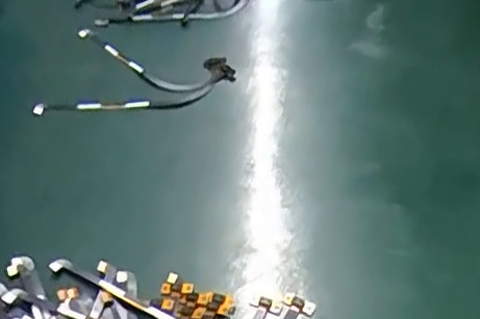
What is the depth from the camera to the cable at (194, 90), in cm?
30.0
